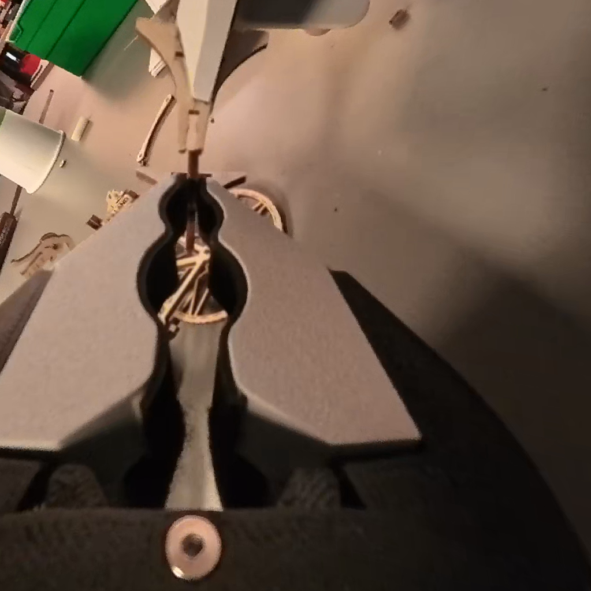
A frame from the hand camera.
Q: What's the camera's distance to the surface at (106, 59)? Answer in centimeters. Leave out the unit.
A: 50.5
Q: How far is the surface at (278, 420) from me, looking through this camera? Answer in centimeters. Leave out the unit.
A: 7.2
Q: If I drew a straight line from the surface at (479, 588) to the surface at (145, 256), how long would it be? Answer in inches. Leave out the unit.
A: 2.8
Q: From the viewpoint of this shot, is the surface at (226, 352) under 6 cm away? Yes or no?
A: No
